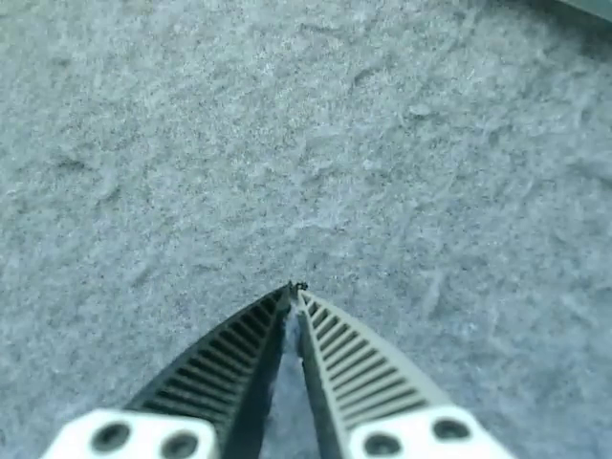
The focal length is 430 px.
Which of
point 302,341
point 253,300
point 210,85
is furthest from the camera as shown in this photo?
point 210,85

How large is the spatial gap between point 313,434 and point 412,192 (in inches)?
3.24

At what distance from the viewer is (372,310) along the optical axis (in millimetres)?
137

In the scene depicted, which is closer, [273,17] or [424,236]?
[424,236]

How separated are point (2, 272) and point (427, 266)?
16.6 cm

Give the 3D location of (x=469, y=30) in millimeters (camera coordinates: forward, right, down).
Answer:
(147, 55, -67)

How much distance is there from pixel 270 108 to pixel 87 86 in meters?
0.084

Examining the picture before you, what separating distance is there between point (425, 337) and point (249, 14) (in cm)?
13.6

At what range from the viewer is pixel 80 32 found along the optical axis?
19.0 cm

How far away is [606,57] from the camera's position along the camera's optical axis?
134mm

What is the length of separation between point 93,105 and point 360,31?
4.43 inches

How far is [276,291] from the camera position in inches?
5.16

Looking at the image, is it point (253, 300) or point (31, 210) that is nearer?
point (253, 300)

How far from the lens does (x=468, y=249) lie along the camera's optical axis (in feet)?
0.438

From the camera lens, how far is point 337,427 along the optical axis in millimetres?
81

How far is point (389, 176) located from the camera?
144mm

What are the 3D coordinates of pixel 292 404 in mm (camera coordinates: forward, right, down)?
(138, -4, 56)

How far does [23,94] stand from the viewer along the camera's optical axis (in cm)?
19.2

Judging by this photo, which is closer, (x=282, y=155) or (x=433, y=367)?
(x=433, y=367)

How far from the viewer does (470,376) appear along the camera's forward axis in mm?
127

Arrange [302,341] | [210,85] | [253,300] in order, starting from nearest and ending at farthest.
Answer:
[302,341]
[253,300]
[210,85]

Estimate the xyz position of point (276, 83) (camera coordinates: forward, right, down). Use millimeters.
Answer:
(161, -11, -54)

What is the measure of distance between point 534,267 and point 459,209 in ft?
0.089
